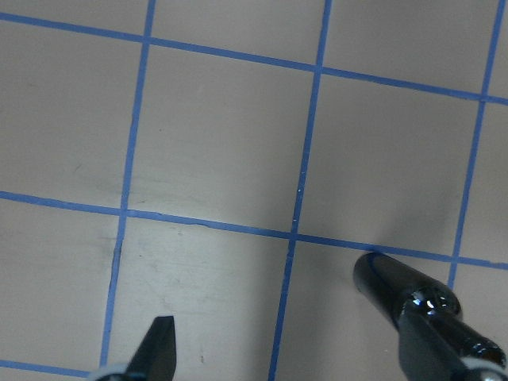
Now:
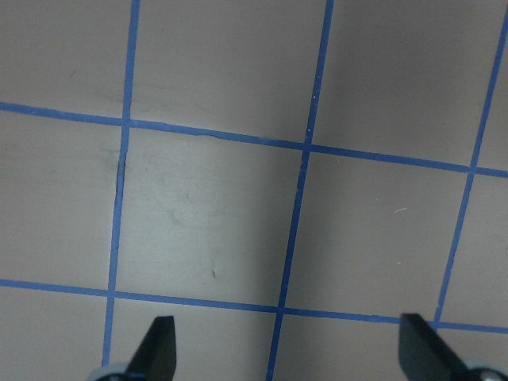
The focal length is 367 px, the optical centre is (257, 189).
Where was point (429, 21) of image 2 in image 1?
[406, 122]
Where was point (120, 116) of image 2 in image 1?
[118, 206]
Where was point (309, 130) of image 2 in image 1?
[295, 220]
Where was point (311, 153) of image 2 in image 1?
[297, 242]
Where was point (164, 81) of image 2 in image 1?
[161, 175]
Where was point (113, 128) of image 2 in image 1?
[111, 217]
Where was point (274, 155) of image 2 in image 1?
[262, 244]
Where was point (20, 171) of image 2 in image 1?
[22, 256]
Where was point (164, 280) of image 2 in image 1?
hidden
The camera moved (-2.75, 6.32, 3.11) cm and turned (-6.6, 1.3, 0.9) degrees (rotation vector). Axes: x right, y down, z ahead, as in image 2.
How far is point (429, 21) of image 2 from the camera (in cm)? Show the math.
In image 1: (406, 122)
Lens distortion: small
With the camera's turn undone = (406, 122) rotated by (6.6, -1.3, -0.9) degrees = (399, 76)
Disparity in y = 76 - 21 = 55 px
Pixels from centre = 76 - 189 = -113 px
Depth = (focal length * move down - pixels from centre * move ahead) / disparity = (367 * 6.32 - (-113) * 3.11) / 55 = (2319.44 - (-351.43)) / 55 = 2670.87 / 55 = 48.6 cm
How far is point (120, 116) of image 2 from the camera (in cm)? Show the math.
In image 1: (118, 206)
Lens distortion: small
With the camera's turn undone = (118, 206) rotated by (6.6, -1.3, -0.9) degrees = (108, 166)
Disparity in y = 166 - 116 = 50 px
Pixels from centre = 166 - 189 = -23 px
Depth = (focal length * move down - pixels from centre * move ahead) / disparity = (367 * 6.32 - (-23) * 3.11) / 50 = (2319.44 - (-71.53)) / 50 = 2390.97 / 50 = 47.8 cm
